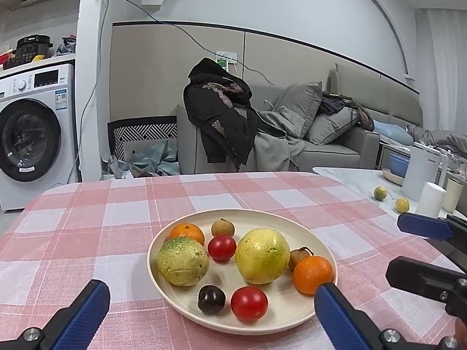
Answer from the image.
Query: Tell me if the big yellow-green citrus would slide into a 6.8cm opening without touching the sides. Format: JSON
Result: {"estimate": true}
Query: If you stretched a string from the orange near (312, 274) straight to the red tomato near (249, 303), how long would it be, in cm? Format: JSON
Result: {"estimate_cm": 7.1}
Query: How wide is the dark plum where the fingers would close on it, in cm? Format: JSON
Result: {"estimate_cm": 2.4}
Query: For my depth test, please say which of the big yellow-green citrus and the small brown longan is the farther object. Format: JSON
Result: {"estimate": "small brown longan"}
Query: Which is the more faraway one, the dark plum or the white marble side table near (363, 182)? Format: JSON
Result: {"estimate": "white marble side table"}
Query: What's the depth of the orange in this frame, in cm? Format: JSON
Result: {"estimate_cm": 21.3}
